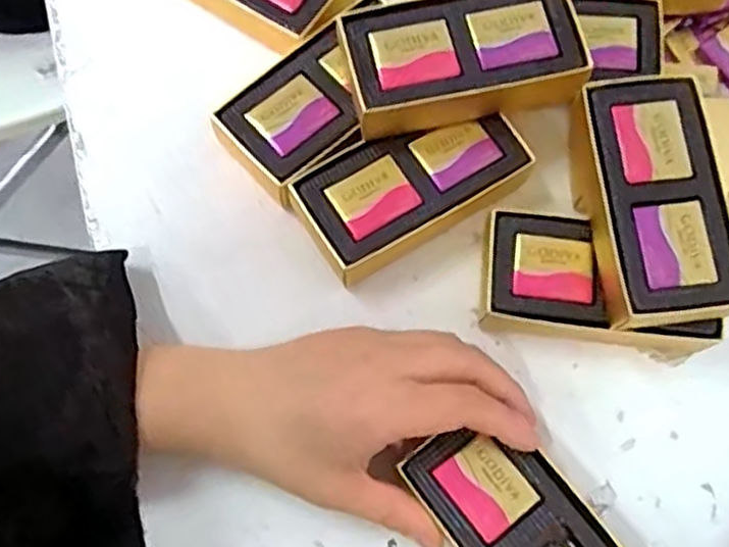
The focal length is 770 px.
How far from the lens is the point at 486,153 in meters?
0.389

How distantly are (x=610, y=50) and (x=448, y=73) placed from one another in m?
0.101

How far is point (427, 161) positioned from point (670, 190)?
0.381 ft

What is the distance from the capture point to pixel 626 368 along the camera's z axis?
1.260 feet

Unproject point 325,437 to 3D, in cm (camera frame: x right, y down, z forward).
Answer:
(-1.6, 6.8, 31.7)

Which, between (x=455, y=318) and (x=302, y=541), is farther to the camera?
(x=455, y=318)

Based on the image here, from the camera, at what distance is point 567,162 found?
0.411 meters

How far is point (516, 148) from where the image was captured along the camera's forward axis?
1.268 feet

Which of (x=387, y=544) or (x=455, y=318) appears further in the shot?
(x=455, y=318)

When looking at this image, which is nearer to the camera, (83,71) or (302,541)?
(302,541)

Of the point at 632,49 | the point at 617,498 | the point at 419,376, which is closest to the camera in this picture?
the point at 419,376

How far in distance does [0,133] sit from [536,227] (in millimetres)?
603

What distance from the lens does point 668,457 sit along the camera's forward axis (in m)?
0.373

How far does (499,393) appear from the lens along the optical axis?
0.338m

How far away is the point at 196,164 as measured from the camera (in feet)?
1.370

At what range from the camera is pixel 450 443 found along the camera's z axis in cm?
34.3

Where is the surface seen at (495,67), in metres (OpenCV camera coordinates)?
(0.063, -0.099, 0.367)

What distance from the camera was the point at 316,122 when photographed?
0.390 m

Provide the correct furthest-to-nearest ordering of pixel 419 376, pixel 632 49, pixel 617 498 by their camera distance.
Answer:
pixel 632 49 → pixel 617 498 → pixel 419 376

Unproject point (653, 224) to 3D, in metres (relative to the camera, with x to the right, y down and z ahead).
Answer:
(0.131, -0.022, 0.345)

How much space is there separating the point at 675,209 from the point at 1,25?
29.54 inches

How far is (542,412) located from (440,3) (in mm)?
207

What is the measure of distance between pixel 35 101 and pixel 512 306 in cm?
59.3
